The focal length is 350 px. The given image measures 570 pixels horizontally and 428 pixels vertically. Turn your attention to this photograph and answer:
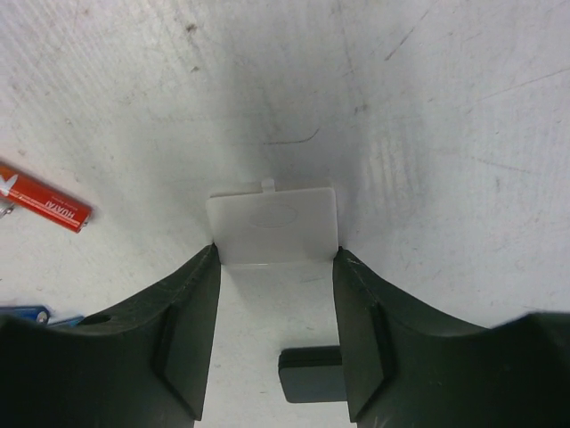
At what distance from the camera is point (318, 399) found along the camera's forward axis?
0.643ft

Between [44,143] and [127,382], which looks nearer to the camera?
[127,382]

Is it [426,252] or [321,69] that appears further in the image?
[426,252]

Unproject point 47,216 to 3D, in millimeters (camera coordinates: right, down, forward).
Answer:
(-89, 1, 131)

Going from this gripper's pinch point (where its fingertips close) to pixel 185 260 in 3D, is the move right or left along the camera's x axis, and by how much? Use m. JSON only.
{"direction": "left", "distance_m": 0.040}

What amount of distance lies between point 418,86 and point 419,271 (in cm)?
8.1

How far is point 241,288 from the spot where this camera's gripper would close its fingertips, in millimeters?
27

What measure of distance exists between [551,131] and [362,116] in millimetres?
63

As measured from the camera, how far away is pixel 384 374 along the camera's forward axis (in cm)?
7.4

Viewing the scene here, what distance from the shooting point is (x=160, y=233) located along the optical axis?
14.6 cm

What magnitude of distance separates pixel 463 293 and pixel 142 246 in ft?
0.478

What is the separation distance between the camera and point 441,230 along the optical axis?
140mm

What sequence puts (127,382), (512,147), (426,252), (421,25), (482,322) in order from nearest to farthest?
(127,382) → (421,25) → (512,147) → (426,252) → (482,322)

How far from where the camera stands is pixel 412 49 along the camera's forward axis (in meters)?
0.101

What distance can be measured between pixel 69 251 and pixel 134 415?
112 millimetres

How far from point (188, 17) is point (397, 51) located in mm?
61

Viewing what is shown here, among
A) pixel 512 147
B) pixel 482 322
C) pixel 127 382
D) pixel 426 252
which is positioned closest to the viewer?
pixel 127 382

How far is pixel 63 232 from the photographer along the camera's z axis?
0.485 ft

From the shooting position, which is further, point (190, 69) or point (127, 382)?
point (190, 69)

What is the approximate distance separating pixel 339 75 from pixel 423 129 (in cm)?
3.4

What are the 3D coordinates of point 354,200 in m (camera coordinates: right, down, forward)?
(0.027, -0.005, 0.133)

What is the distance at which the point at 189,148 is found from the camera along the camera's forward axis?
4.83 inches

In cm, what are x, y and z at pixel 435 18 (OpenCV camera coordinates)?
(4.2, -5.4, 9.6)

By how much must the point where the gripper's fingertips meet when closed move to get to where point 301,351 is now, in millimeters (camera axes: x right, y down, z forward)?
(13, 56, 39)

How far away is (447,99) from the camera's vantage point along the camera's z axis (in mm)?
109

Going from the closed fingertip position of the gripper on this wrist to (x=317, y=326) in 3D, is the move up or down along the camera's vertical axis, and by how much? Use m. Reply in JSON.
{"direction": "down", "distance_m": 0.039}

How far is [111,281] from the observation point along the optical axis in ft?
0.541
